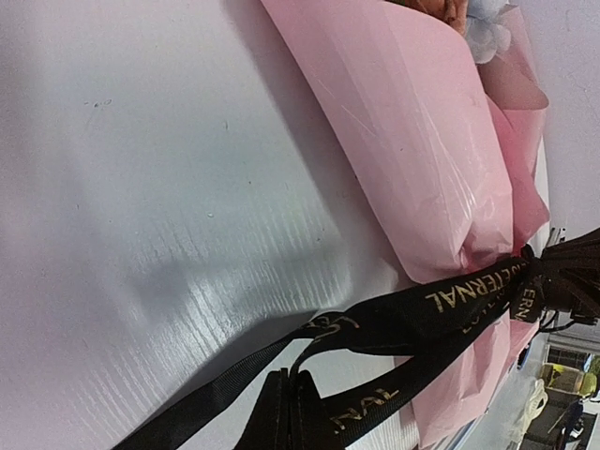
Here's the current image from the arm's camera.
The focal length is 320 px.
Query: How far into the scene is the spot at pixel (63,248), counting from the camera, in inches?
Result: I'd say 4.0 inches.
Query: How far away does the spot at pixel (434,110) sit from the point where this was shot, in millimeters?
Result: 122 millimeters.
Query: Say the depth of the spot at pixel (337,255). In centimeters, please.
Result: Looks like 18.0 centimeters.
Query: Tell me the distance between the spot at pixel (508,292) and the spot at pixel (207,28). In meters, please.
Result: Just about 0.210 meters.
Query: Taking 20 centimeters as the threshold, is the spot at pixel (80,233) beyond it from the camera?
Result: no
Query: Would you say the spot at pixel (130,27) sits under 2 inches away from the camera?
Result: no
